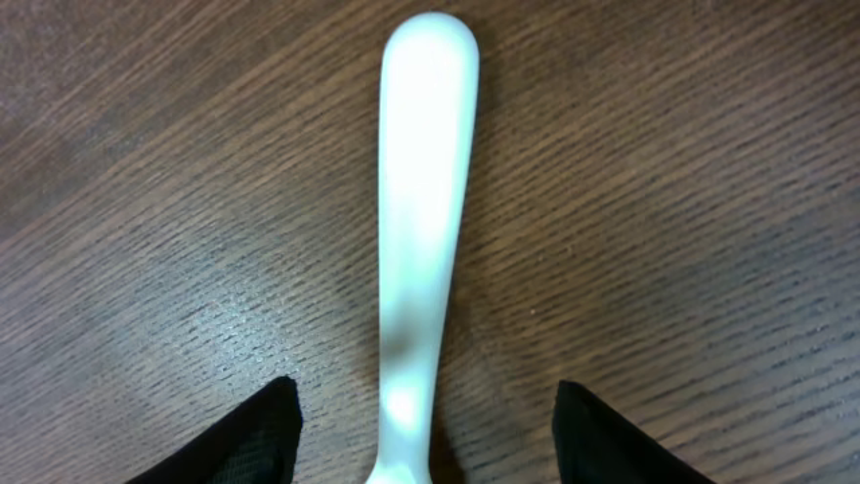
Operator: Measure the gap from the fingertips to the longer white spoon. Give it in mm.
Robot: 66 mm.
